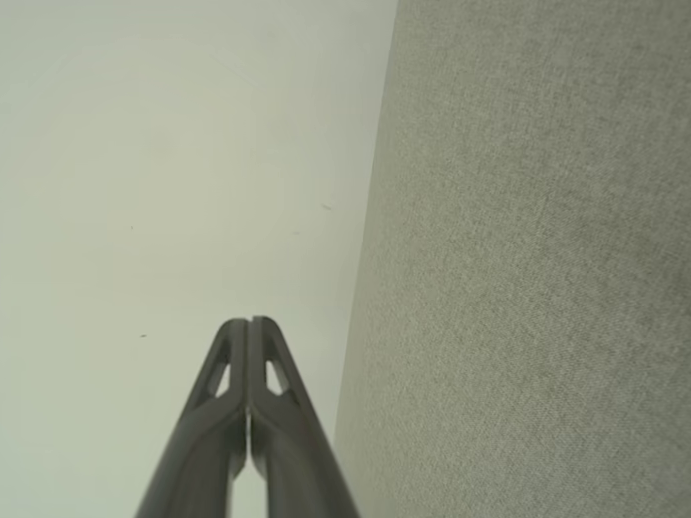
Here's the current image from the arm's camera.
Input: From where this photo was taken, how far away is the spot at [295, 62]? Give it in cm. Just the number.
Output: 54.6
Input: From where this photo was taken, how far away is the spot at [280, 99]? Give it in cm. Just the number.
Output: 55.6
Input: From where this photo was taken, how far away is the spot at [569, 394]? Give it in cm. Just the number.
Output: 18.8
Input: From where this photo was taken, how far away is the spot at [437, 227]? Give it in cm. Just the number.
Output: 29.2
